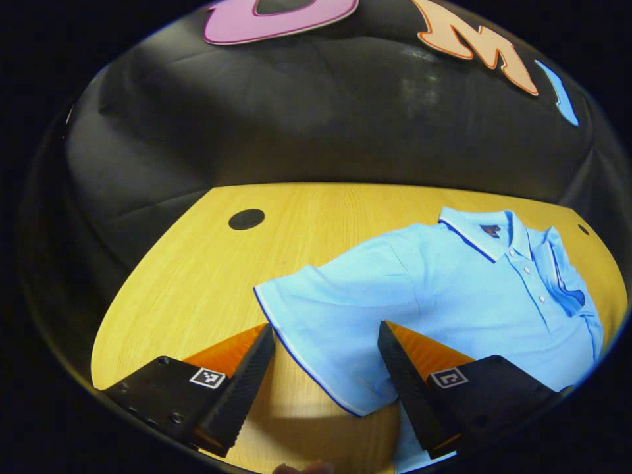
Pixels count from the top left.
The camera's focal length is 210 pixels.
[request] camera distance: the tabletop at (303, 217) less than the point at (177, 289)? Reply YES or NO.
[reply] NO.
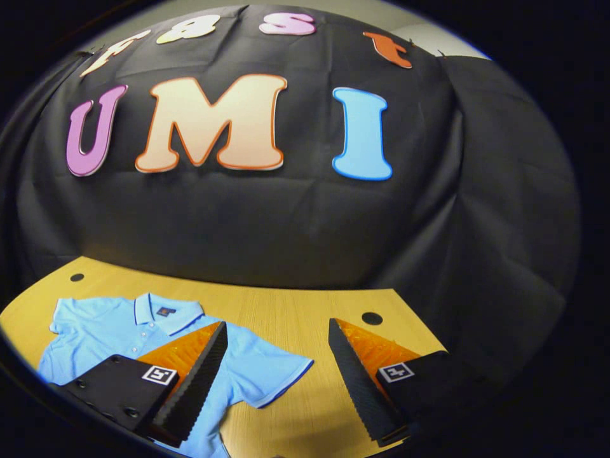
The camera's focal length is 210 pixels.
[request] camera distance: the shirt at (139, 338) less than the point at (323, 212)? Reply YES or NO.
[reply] YES.
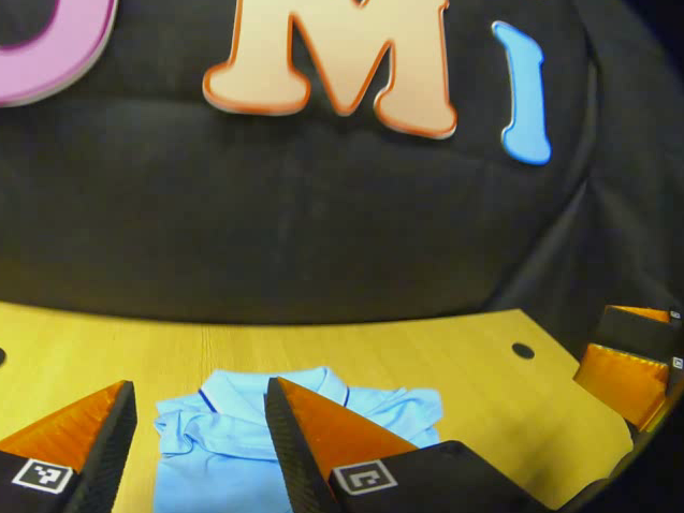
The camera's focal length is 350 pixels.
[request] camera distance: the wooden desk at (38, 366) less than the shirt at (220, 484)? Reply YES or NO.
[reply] NO.
